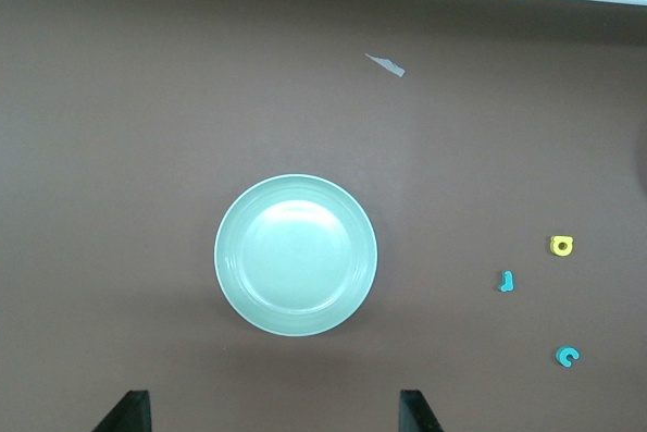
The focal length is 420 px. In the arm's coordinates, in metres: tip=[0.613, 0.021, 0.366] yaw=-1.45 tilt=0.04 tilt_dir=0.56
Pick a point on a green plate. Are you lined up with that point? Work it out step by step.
Green plate: at (296, 254)
Going straight down, the gripper lands at: (299, 273)
Error right in the image ≈ -0.003 m
Error up in the image ≈ 0.024 m
Image right, in the arm's axes = (cos(yaw), sin(yaw)) = (cos(-1.45), sin(-1.45)) = (0.121, -0.993)
Image up, in the arm's axes = (-sin(yaw), cos(yaw)) = (0.993, 0.121)
Move = error right * image right + error up * image up = -0.003 * (0.121, -0.993) + 0.024 * (0.993, 0.121) = (0.023, 0.006) m
Goal = tip + move = (0.613, 0.021) + (0.023, 0.006) = (0.636, 0.027) m
Length of the move = sqrt(0.023^2 + 0.006^2) = 0.024 m
Lined up (within 0.02 m)? 0.024 >= 0.02, so no
